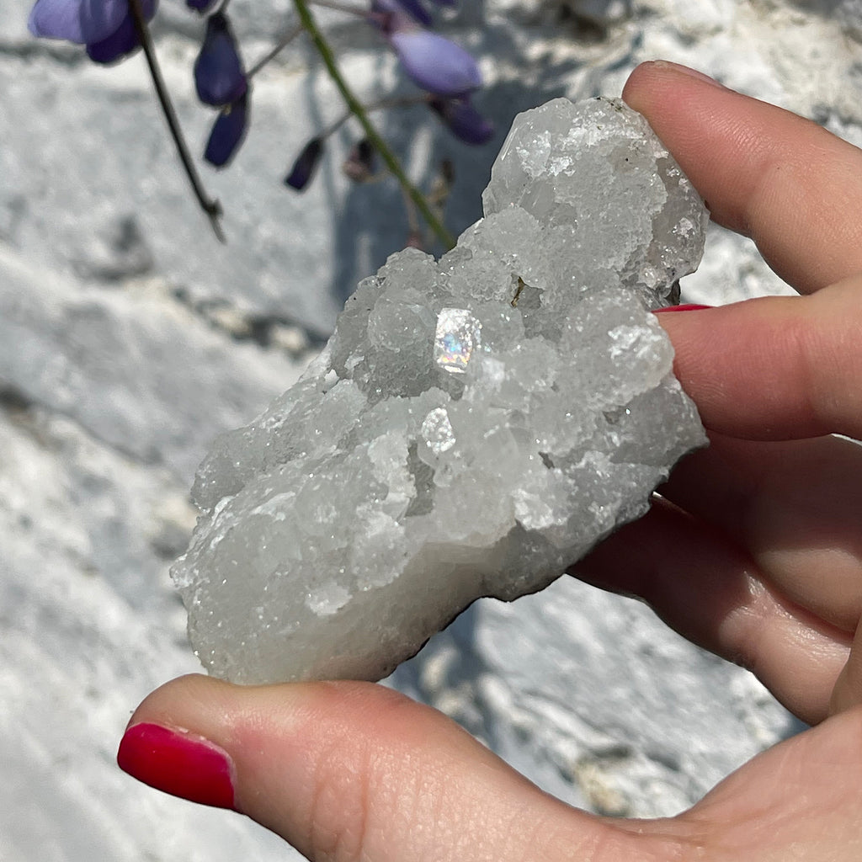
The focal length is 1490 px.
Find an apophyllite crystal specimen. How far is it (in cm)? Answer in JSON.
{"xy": [458, 418], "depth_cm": 18.2}
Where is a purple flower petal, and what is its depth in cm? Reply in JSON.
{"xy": [219, 65], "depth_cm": 23.0}
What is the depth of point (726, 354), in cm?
18.3
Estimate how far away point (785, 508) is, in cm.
21.3
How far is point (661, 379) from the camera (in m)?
0.182
